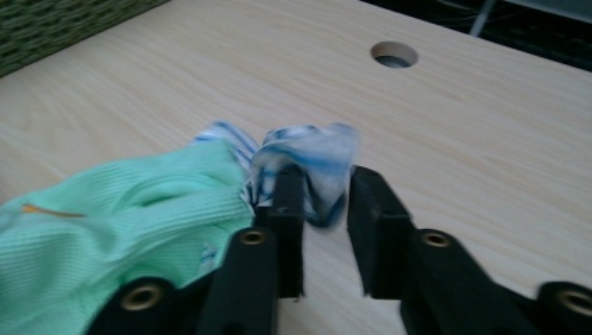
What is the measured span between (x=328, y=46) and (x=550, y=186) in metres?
0.23

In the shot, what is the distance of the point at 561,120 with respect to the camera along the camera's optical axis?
0.848 ft

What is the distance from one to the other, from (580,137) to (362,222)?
270mm

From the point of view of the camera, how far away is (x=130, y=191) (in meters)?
0.20

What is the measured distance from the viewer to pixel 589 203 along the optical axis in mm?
211

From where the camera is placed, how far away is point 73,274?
0.15m

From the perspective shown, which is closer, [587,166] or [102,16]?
[587,166]

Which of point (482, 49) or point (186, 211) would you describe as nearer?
point (186, 211)

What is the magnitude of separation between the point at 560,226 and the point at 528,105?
122mm

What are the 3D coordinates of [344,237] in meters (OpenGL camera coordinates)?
(0.032, -0.046, -0.198)

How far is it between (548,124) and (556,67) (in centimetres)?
9.2

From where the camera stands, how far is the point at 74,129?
25.7 cm

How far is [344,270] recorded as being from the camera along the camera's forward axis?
0.609ft

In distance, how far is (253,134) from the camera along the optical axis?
25.1cm

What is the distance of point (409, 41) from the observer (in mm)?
333

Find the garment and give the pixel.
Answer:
[105,215]

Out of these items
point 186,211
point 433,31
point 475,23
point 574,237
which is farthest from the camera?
point 475,23

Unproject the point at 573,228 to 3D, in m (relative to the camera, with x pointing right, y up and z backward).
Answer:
(0.184, -0.040, -0.200)
